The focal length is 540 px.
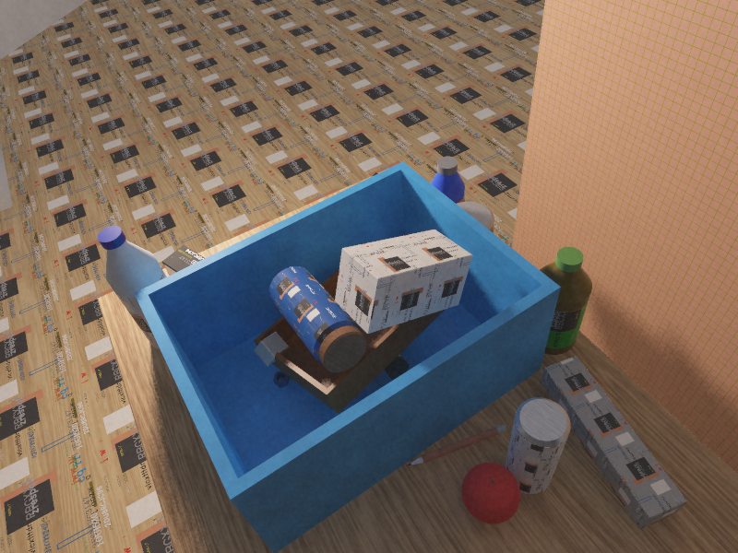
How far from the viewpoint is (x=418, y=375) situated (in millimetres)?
541

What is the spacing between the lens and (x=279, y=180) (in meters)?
2.308

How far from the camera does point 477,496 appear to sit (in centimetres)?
57.2

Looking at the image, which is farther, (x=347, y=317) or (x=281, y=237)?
(x=281, y=237)

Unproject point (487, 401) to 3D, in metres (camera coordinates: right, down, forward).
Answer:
(0.150, 0.158, 0.685)

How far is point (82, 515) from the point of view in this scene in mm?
1429

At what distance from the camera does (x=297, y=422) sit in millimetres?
704

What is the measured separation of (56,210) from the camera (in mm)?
2325

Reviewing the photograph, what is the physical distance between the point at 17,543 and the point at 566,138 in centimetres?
166.0

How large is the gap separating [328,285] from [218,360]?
0.196 meters

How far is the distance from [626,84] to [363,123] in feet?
5.643

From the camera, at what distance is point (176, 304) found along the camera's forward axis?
687mm

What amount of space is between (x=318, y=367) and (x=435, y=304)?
0.170 metres

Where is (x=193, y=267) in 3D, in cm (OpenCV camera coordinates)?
(-21.9, -1.1, 67.6)

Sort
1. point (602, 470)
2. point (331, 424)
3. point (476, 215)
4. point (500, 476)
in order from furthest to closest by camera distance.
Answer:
point (476, 215) > point (602, 470) > point (500, 476) > point (331, 424)

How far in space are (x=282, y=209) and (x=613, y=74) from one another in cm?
145.9

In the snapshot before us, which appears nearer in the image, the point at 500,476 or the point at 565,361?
the point at 500,476

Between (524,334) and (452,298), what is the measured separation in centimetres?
9.2

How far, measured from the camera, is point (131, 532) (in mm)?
1387

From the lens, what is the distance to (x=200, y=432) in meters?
0.523

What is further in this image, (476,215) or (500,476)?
(476,215)

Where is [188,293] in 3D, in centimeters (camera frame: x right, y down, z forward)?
(-22.9, 2.2, 68.7)

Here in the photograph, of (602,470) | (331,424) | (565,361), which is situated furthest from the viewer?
(565,361)
